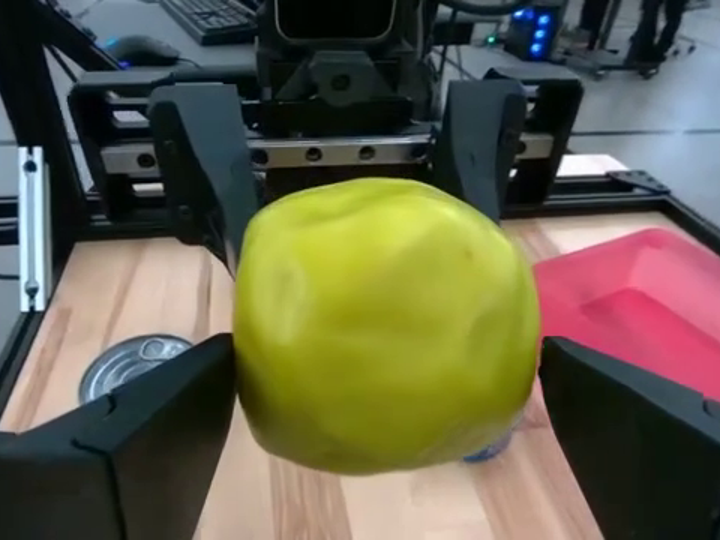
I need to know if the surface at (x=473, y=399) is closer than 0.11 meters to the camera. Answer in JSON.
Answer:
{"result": true}
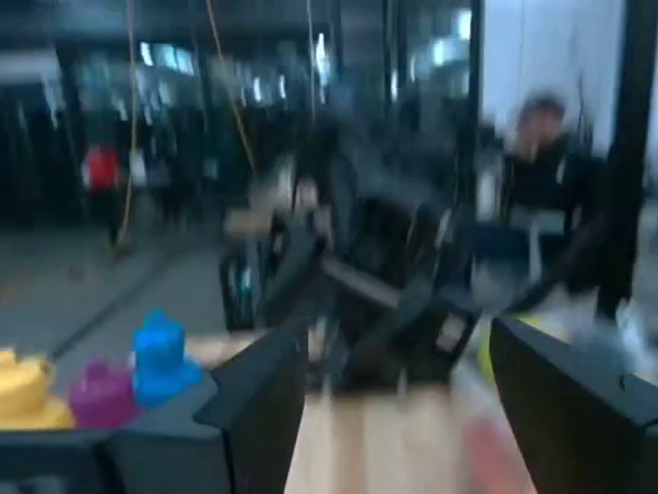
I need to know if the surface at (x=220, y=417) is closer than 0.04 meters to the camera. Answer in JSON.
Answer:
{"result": false}
